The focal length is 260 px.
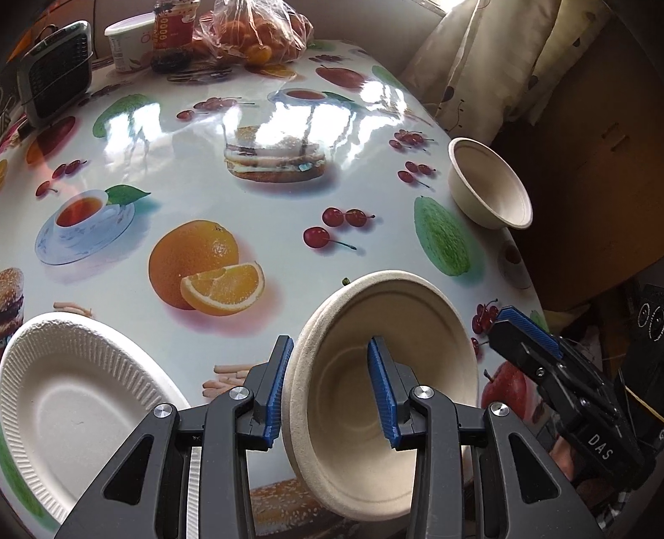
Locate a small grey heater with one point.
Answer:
(53, 74)

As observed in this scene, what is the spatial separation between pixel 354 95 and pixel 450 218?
229 mm

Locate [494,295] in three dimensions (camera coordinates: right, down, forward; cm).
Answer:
(17.4, 2.7, 23.8)

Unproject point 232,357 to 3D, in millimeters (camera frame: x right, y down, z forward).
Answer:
(-59, 52, 141)

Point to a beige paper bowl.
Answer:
(350, 450)

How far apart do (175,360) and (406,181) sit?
264 millimetres

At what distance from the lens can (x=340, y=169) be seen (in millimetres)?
235

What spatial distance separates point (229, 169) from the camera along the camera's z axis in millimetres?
193

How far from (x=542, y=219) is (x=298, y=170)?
897mm

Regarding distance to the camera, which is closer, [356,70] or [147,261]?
[147,261]

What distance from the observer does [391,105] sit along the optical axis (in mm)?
333

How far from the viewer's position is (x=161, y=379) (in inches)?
3.82

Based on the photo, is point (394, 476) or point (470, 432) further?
point (394, 476)

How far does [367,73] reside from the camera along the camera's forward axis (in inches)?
14.42

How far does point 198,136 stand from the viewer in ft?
0.649

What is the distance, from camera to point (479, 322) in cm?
21.8

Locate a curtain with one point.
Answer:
(490, 57)

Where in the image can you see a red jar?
(172,28)

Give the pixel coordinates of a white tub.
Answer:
(129, 45)

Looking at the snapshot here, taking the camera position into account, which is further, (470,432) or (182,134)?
(182,134)

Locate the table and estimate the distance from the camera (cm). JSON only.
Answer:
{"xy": [267, 197], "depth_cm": 19.4}

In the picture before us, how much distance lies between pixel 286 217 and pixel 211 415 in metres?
0.154

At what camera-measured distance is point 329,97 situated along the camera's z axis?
0.293m
